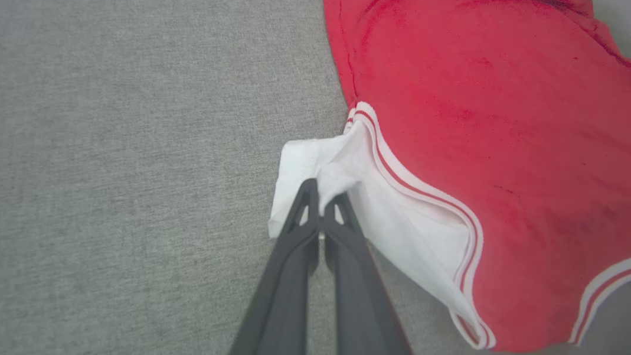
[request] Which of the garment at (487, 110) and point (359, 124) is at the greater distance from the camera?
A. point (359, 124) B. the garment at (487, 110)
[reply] B.
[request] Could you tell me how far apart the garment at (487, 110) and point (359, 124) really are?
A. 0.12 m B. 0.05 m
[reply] A.
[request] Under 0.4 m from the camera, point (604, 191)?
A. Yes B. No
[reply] A.
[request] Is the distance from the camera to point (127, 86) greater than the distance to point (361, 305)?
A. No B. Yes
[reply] B.
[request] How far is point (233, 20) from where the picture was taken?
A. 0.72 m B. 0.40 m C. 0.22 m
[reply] C.
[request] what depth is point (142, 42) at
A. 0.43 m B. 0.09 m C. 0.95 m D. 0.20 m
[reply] D.
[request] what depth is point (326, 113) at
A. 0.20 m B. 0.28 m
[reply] A.
